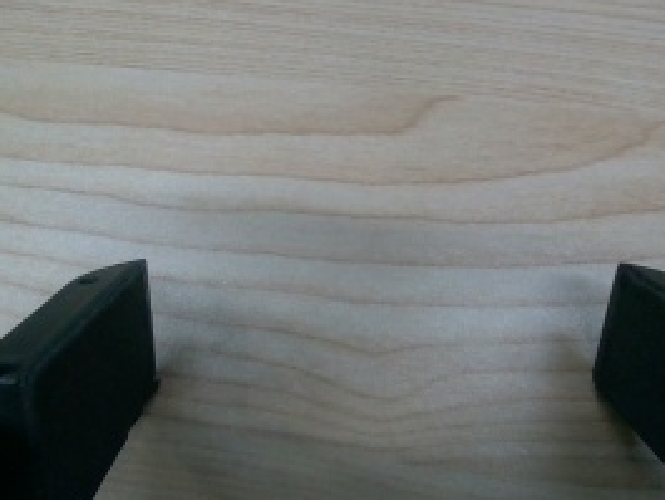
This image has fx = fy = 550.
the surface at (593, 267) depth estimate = 4.4 inches
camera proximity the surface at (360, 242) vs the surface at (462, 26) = the surface at (360, 242)
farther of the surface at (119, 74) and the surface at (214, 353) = the surface at (119, 74)
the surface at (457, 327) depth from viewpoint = 4.1 inches
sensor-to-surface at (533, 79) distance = 5.4 inches
